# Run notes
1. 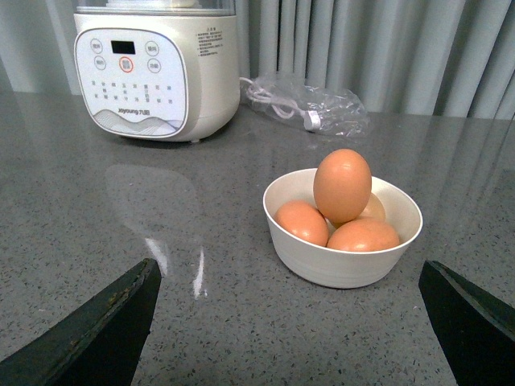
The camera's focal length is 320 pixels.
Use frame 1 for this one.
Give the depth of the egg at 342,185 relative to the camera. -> 8.9 inches
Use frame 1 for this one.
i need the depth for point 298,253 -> 8.6 inches
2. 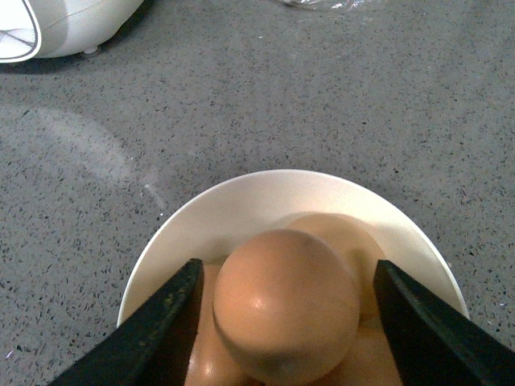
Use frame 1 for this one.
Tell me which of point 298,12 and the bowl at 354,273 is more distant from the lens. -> Point 298,12
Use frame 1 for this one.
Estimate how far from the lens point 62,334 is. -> 2.6 inches
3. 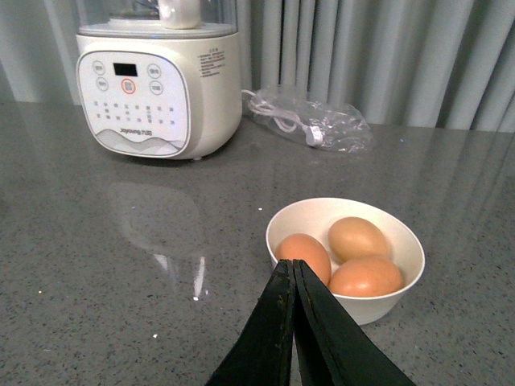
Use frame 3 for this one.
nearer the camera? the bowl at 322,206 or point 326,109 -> The bowl at 322,206
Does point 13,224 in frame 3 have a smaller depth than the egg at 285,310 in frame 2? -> No
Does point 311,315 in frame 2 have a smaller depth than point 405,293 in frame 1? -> Yes
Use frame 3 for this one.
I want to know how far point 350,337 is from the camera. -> 2.6 inches
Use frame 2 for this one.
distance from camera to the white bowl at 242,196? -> 5.5 inches
